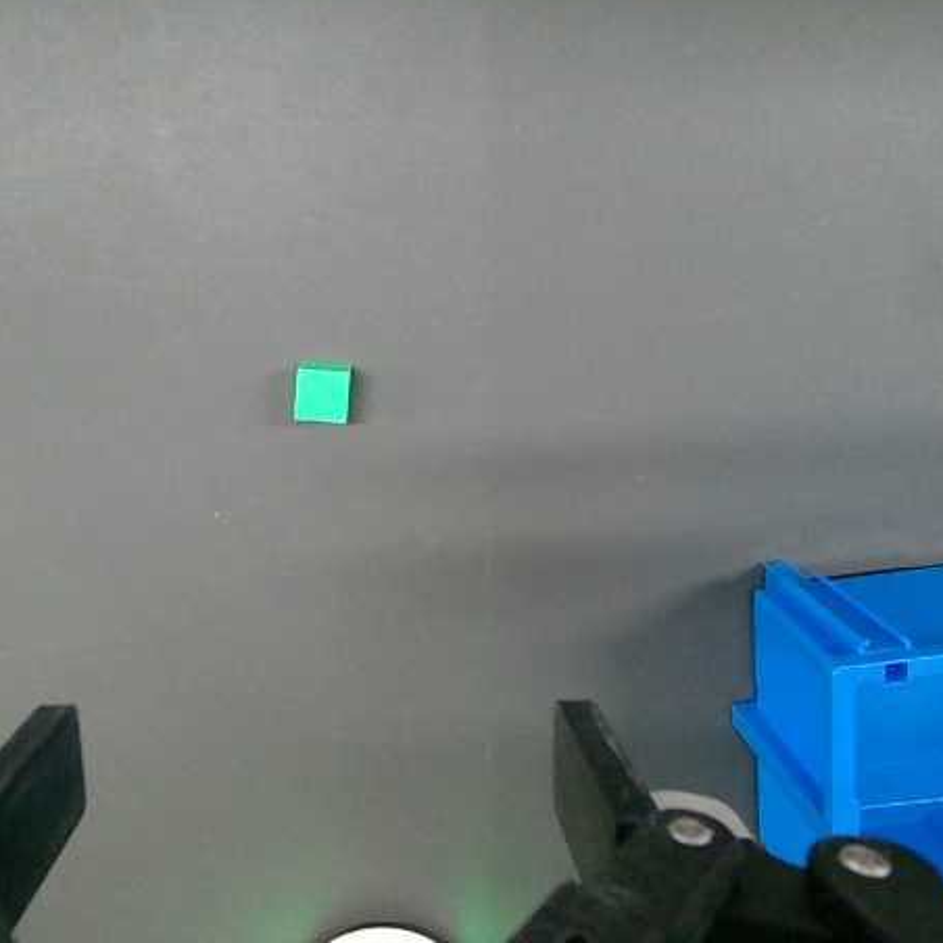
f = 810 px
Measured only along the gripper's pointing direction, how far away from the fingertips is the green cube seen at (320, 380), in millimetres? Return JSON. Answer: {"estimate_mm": 380}
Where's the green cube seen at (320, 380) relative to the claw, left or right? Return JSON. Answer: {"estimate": "left"}
